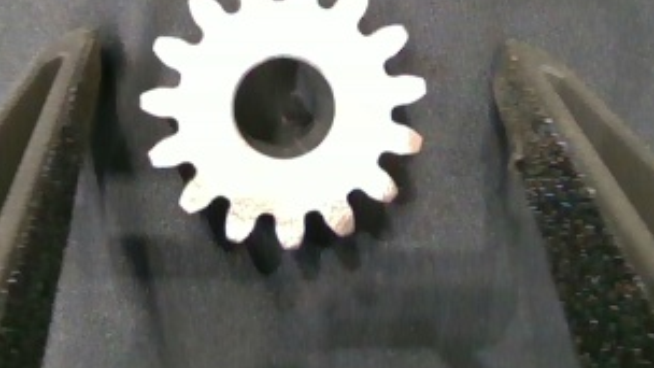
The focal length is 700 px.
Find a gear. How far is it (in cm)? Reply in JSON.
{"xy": [289, 179], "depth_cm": 10.6}
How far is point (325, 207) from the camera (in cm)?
10.6
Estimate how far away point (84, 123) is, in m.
0.111
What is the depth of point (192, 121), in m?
0.106
